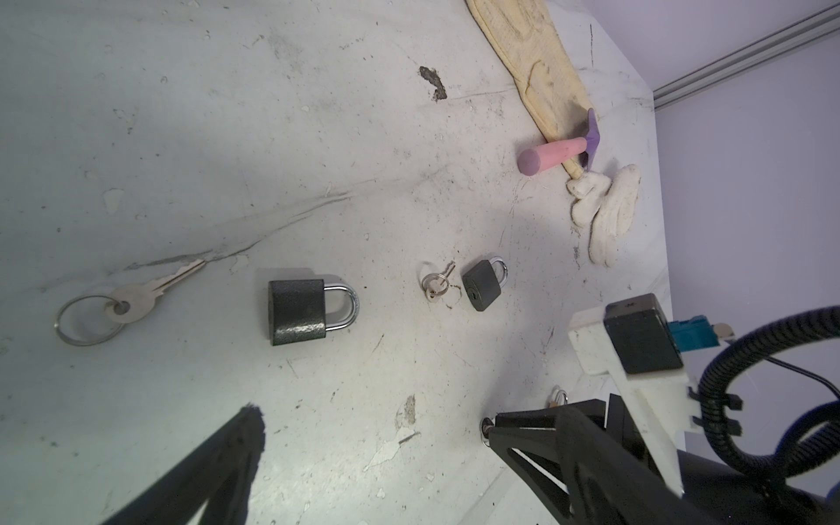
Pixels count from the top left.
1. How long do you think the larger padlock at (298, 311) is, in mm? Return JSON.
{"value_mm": 51}
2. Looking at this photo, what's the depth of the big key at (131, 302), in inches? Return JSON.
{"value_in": 5.1}
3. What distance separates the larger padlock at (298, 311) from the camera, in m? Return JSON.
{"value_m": 0.158}
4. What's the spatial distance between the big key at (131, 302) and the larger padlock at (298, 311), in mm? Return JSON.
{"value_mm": 69}
